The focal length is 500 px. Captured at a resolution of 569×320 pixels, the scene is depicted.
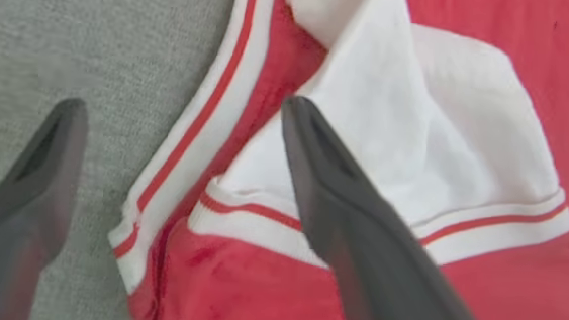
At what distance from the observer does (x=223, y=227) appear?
15.9 centimetres

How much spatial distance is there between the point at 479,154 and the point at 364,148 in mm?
61

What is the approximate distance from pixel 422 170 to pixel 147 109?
4.00 inches

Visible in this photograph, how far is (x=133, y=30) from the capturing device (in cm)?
15.6

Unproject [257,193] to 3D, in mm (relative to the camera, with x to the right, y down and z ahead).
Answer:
(-9, 10, 161)

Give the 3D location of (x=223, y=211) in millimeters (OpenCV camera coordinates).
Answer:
(-19, 15, 154)

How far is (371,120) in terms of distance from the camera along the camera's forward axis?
0.171 m

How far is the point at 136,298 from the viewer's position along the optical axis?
14.8 cm

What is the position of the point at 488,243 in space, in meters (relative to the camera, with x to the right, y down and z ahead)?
(0.076, 0.031, 0.219)

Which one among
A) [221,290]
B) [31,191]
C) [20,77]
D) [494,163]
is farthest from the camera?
[494,163]

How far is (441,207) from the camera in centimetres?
21.0

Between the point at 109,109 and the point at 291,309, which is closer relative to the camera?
the point at 109,109

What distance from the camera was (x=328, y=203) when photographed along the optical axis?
0.085 m

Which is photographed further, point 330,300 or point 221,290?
point 330,300

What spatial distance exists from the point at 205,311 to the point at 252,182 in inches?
1.77

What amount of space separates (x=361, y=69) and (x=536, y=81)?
0.380 ft

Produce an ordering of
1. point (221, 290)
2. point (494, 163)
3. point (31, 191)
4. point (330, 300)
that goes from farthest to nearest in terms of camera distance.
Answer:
point (494, 163), point (330, 300), point (221, 290), point (31, 191)

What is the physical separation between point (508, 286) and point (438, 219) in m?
0.047

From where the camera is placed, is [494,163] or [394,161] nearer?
[394,161]

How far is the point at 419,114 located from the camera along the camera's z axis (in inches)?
7.03

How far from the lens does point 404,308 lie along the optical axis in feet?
0.231

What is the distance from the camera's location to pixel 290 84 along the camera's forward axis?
0.565ft

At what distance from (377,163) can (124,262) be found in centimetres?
8.8
